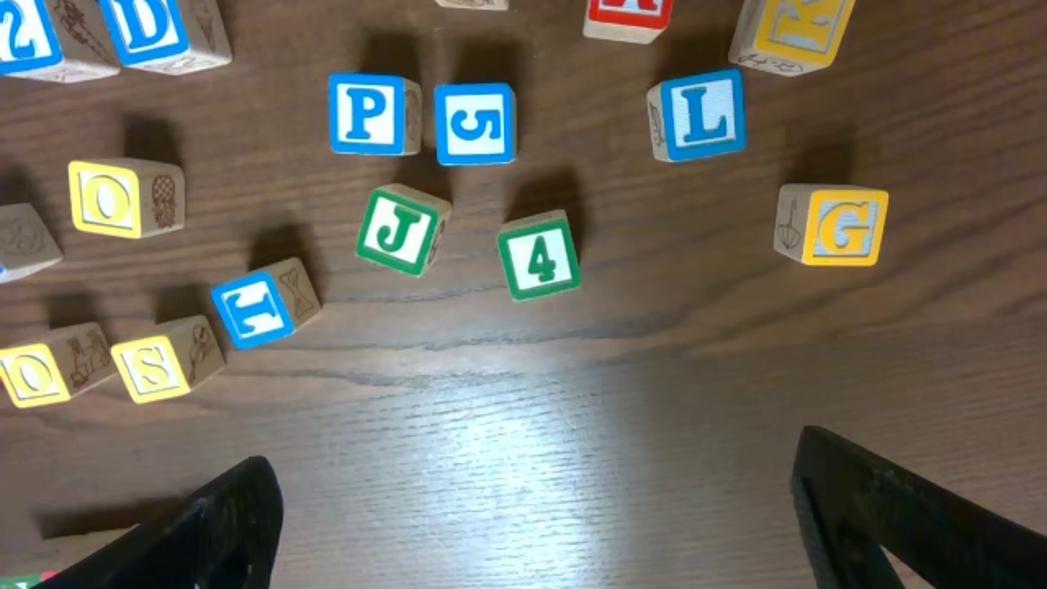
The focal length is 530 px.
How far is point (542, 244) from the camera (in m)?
0.22
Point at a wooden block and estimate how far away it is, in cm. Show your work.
Pixel: (56, 367)
Opposite edges: (44, 335), (69, 399)
Span in pixels = √((69 − 44)² + (399 − 335)²) = 69 px
True span ≈ 3.2 cm
Distance = focal length × true span ÷ span in pixels = 530 × 3.2 ÷ 69 = 24.6 cm
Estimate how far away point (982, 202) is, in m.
0.23
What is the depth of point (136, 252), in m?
0.26
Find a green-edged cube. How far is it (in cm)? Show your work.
Pixel: (409, 215)
Opposite edges: (389, 268), (416, 190)
Span in pixels = √((416 − 389)² + (268 − 190)²) = 83 px
True span ≈ 3.4 cm
Distance = focal length × true span ÷ span in pixels = 530 × 3.4 ÷ 83 = 21.7 cm
